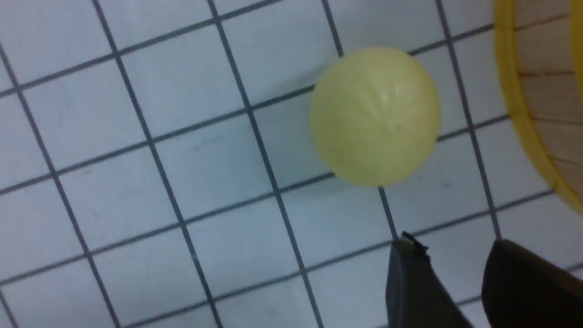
Estimate the true distance between point column 359, row 284 and point column 62, row 304. Answer in centimeters.
=> 14.6 centimetres.
Estimate the true distance between point column 287, row 312 and point column 233, row 230. Answer in centimeters.
=> 4.9 centimetres.
Estimate the true distance between point column 91, row 139 and point column 141, row 297. Answer in centimeters.
=> 8.0 centimetres.
Tell me the distance from the camera to point column 359, row 284. Answer in centimeters.
=> 20.4 centimetres.
